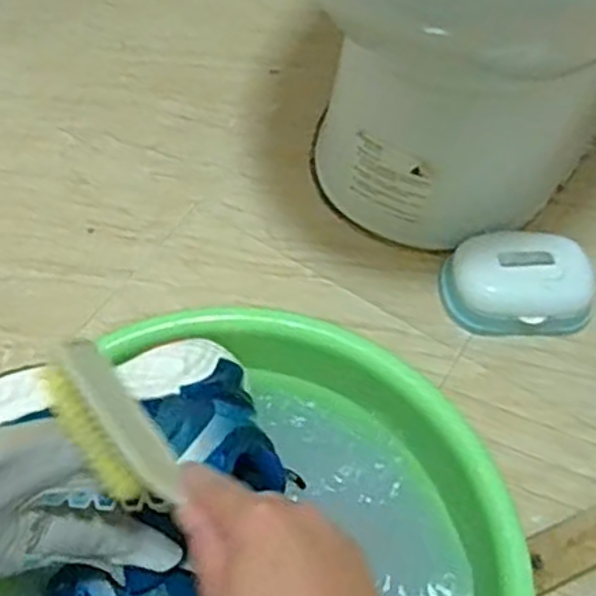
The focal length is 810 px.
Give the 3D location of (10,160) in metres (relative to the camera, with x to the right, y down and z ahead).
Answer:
(-0.305, -0.146, 0.833)

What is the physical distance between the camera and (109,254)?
791 mm

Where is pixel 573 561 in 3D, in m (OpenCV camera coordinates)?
(0.209, 0.201, 0.651)

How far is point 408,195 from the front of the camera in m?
0.752

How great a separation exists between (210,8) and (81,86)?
0.196 metres

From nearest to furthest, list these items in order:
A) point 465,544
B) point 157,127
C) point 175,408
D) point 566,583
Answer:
point 175,408
point 465,544
point 566,583
point 157,127

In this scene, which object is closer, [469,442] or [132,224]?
[469,442]

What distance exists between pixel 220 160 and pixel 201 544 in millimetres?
542

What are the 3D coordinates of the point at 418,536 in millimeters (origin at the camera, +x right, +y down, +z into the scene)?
(81, 164, 578)

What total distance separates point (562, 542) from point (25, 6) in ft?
2.694

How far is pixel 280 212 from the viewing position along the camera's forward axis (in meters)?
0.829

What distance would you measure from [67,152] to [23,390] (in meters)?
0.478

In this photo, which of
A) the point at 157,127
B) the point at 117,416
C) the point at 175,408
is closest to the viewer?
the point at 117,416

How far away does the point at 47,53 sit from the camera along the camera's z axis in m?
0.918

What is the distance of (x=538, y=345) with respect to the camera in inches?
30.25

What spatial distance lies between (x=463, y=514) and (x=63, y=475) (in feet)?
0.892

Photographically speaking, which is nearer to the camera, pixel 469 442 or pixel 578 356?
pixel 469 442

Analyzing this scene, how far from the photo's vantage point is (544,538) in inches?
26.08

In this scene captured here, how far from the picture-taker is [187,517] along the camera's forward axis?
409 millimetres

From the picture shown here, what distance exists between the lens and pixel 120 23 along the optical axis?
0.954 m

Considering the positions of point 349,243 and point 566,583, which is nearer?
point 566,583

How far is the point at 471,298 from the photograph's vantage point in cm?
74.8

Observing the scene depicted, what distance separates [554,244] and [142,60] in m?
0.500
